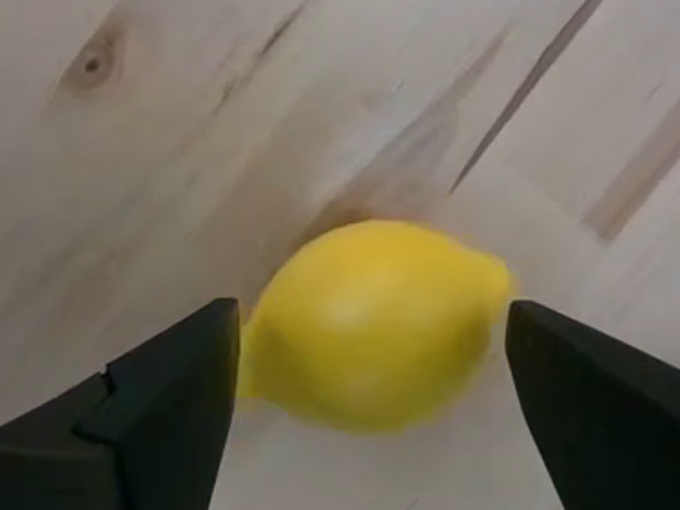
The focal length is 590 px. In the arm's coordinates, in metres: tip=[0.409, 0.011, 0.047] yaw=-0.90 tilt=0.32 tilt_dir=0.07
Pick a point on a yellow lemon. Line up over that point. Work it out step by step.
Yellow lemon: pixel (372, 322)
Spot straight below the gripper: (361, 309)
Gap right in the image ≈ 0.002 m
Gap up in the image ≈ -0.002 m
Image right, in the arm's axes = (cos(yaw), sin(yaw)) = (cos(-0.90), sin(-0.90)) = (0.622, -0.783)
Image up, in the arm's axes = (-sin(yaw), cos(yaw)) = (0.783, 0.622)
Move = gap right × image right + gap up × image up = 0.002 × (0.622, -0.783) + (-0.002) × (0.783, 0.622) = (0.000, -0.003) m
New position = tip + move = (0.409, 0.011) + (0.000, -0.003) = (0.409, 0.008) m
Distance to move = √(0.000² + (-0.003)²) = 0.003 m
Lined up before moving (within 0.02 m)? 0.003 < 0.02, so yes
